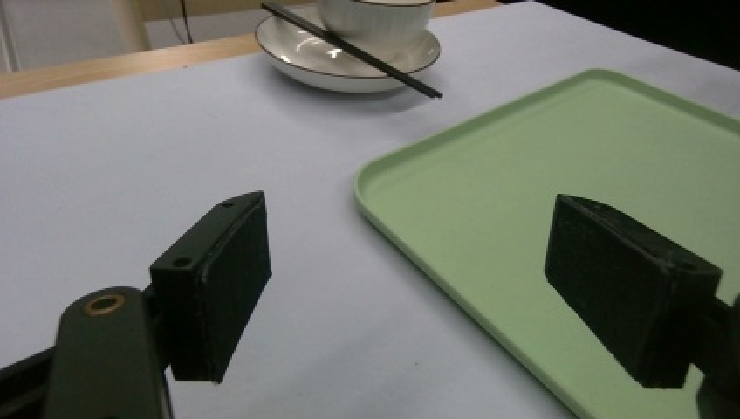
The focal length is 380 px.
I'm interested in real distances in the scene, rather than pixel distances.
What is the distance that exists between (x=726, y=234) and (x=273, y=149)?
32.5 centimetres

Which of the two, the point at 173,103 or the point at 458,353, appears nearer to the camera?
the point at 458,353

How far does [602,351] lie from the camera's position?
18.5 cm

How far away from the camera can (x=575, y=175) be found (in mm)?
292

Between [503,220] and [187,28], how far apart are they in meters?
1.484

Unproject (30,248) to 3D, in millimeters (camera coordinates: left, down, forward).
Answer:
(178, 20, 197)

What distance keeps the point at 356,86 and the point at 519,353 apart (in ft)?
0.780

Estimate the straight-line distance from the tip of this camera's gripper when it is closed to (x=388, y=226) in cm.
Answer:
10.8

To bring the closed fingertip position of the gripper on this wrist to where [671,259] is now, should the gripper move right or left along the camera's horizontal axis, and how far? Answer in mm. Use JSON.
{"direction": "right", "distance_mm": 45}

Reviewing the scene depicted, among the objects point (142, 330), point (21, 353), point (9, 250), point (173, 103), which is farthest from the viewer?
point (173, 103)

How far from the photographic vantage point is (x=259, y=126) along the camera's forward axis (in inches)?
11.81

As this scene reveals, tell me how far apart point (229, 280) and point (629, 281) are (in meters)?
0.080

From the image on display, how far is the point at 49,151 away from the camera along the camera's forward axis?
0.831 ft

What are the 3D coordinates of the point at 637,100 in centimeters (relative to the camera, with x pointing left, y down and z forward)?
(-28.6, -11.7, 40.2)

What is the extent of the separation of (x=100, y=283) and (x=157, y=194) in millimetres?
67

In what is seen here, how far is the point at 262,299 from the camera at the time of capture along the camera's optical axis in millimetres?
190

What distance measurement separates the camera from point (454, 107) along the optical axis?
357 mm

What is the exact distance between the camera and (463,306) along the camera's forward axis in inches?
7.58

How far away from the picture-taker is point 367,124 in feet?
1.042

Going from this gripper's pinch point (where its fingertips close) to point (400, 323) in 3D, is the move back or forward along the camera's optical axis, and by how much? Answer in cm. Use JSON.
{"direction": "forward", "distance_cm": 7.8}

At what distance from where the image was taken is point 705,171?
0.315 metres

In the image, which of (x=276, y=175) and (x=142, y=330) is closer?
(x=142, y=330)

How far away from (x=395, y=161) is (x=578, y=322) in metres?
0.149

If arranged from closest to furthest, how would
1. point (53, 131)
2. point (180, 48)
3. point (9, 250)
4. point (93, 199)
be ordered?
point (9, 250) < point (93, 199) < point (53, 131) < point (180, 48)

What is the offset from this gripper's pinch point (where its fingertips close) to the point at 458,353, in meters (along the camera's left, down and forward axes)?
(-0.032, 0.067, 0.070)

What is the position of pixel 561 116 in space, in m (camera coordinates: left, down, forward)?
(-0.181, -0.089, 0.358)

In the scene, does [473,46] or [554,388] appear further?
[473,46]
